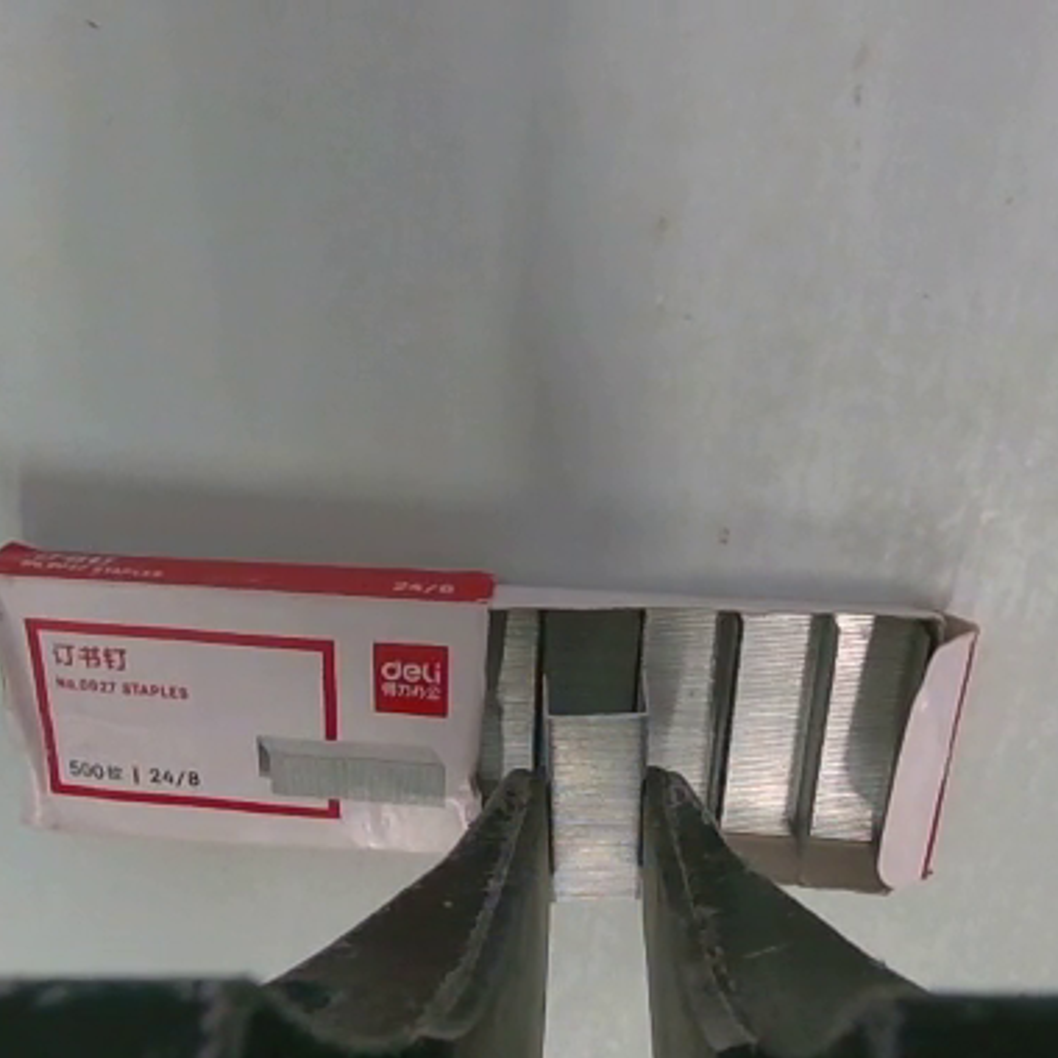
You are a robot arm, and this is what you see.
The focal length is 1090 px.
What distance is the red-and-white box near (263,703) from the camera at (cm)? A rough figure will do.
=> Roughly 15 cm
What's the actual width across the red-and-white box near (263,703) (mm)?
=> Roughly 40 mm
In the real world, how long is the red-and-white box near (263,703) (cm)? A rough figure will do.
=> Roughly 7 cm
